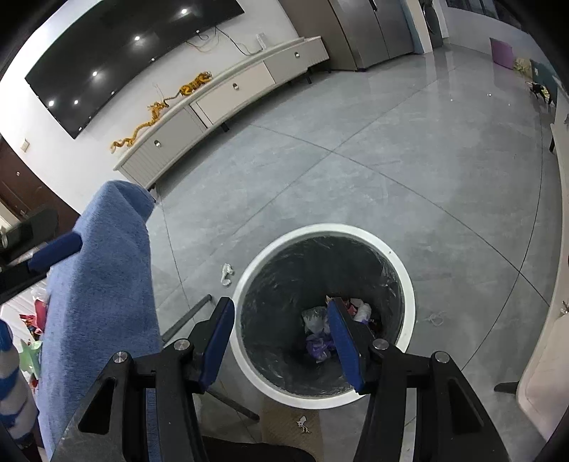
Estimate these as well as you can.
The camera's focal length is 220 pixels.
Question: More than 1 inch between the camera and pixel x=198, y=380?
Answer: yes

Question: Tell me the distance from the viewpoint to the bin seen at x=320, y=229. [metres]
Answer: 0.318 metres

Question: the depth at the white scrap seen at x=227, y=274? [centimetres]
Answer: 70.4 centimetres

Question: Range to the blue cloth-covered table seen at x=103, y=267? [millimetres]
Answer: 220 millimetres

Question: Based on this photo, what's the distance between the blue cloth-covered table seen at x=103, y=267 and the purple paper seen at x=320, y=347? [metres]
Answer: 0.393 metres

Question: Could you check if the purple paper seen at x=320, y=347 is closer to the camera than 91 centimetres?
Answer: yes

